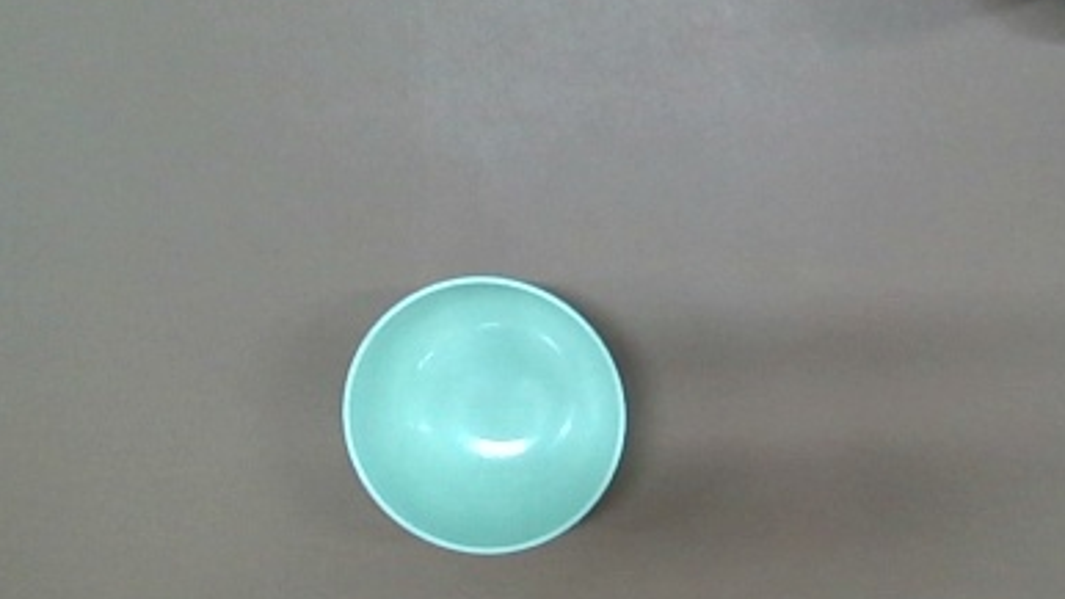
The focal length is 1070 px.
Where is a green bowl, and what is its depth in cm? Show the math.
Pixel: (481, 393)
Edge pixels: (385, 315), (584, 514)
Size in pixels = sqrt((584 - 385)^2 + (514 - 315)^2) = 281 px
True size ≈ 13.9 cm
Depth = focal length * true size / size in pixels = 1070 * 13.9 / 281 = 52.9 cm
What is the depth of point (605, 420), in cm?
54.1
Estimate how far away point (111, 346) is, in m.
0.56
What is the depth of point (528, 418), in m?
0.56
